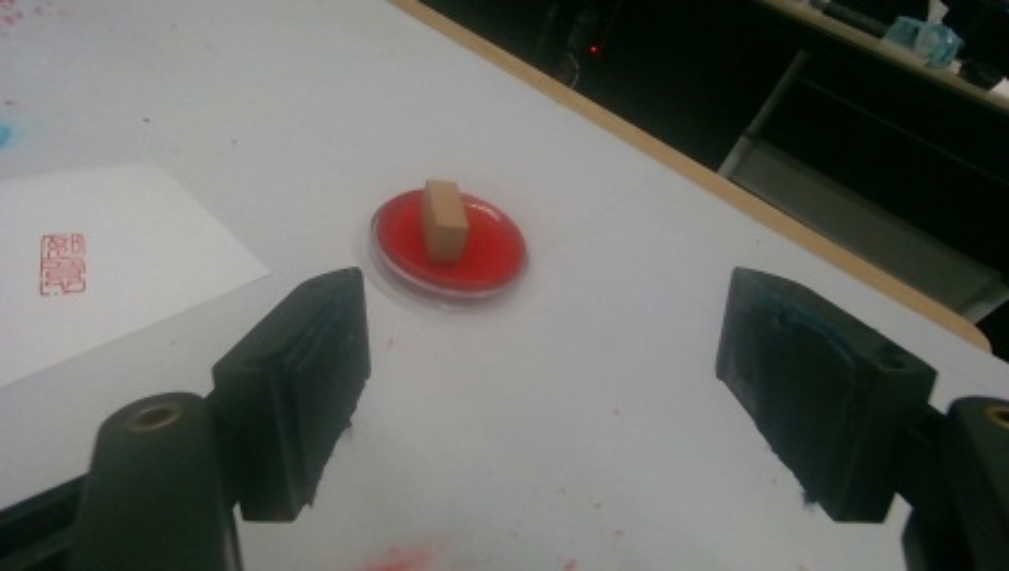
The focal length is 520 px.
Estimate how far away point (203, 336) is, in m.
0.193
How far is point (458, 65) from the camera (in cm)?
46.7
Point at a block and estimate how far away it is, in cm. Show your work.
Location: (443, 220)
Edges: (424, 220), (467, 220)
Span in the image = 467 − 424 = 43 px
Real span ≈ 1.9 cm
Distance from the camera = focal length × real span / span in the image = 520 × 1.9 / 43 = 23.0 cm
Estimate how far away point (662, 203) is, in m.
0.385
